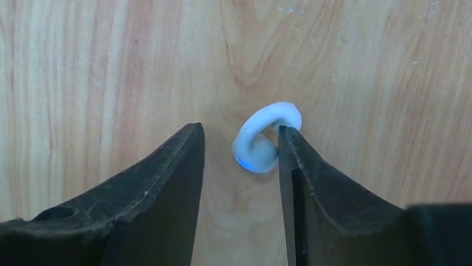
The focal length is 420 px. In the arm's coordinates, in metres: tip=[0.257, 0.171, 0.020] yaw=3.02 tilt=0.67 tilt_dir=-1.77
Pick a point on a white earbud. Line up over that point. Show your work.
White earbud: pixel (255, 150)
Spot straight below the gripper: (241, 130)
Offset right in the picture ≈ 0.005 m
Offset up in the picture ≈ -0.008 m
Picture right, in the arm's axes = (cos(yaw), sin(yaw)) = (cos(3.02), sin(3.02)) = (-0.993, 0.121)
Picture up, in the arm's axes = (-sin(yaw), cos(yaw)) = (-0.121, -0.993)
Move = offset right × picture right + offset up × picture up = 0.005 × (-0.993, 0.121) + (-0.008) × (-0.121, -0.993) = (-0.004, 0.009) m
Goal = tip + move = (0.257, 0.171) + (-0.004, 0.009) = (0.253, 0.180) m
Length of the move = √((-0.004)² + 0.009²) = 0.010 m
Already lined up (within 0.02 m)? 0.010 < 0.02, so yes
